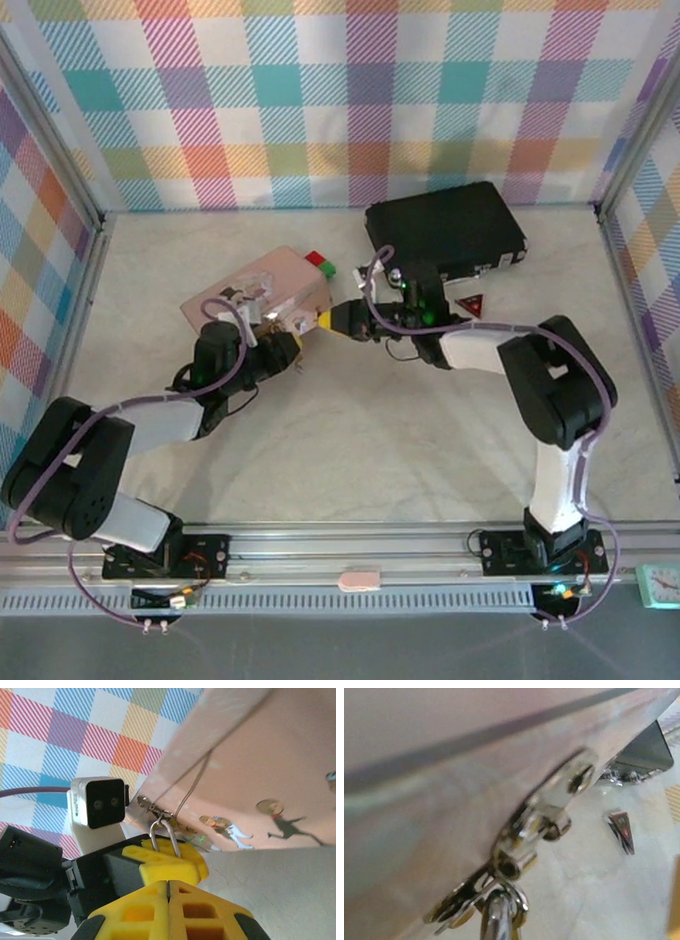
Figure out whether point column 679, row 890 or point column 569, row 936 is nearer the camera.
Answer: point column 679, row 890
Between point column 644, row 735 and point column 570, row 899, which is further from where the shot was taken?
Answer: point column 644, row 735
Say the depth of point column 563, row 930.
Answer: 27.9 cm
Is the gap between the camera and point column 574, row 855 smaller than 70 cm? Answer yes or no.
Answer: yes
